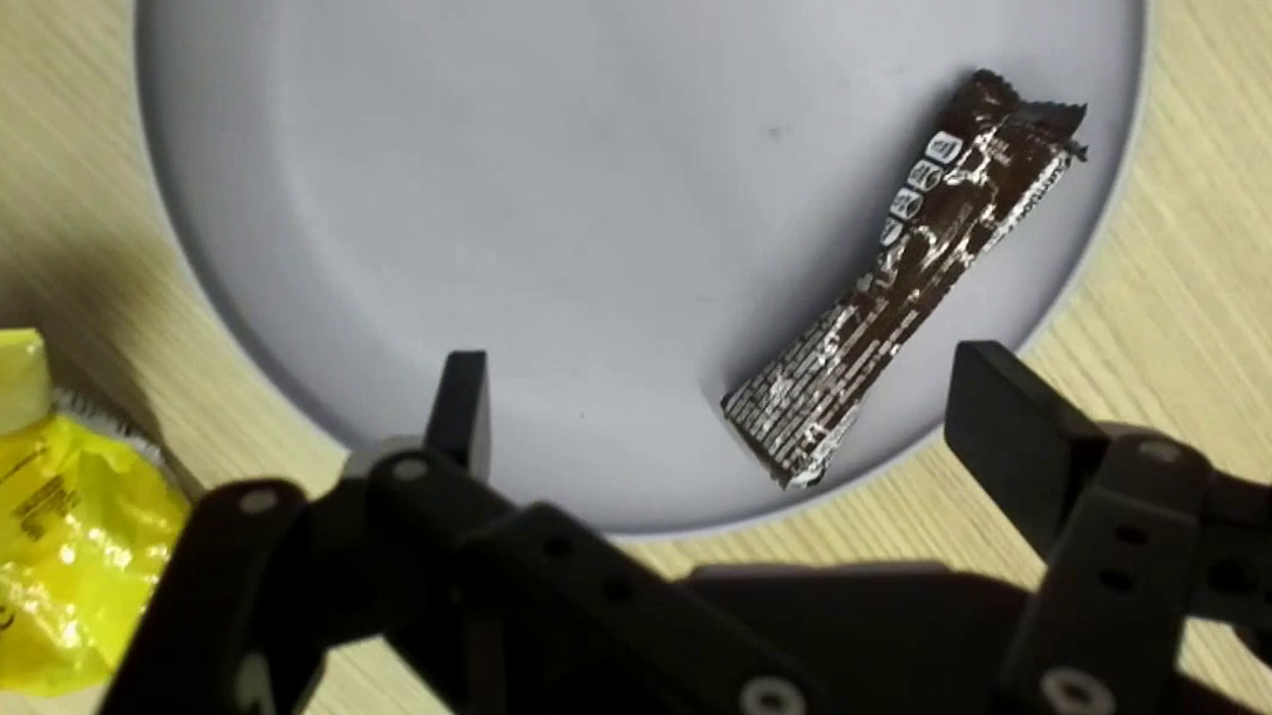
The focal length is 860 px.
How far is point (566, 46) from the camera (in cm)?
24.0
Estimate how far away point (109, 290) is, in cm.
28.1
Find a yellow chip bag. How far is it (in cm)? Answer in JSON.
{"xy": [35, 504], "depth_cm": 26.2}
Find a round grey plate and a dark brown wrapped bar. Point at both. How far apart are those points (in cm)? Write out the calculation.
Round grey plate: at (529, 163), depth ≈ 25.0 cm
Dark brown wrapped bar: at (913, 270), depth ≈ 24.0 cm
Offset across the image ≈ 11.2 cm
Depth offset = 25.0 − 24.0 = 1.0 cm
Straight-line distance = √(offset across the image² + depth offset²) = √(11.2² + 1.0²) = 11.2 cm
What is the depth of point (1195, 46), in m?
0.231
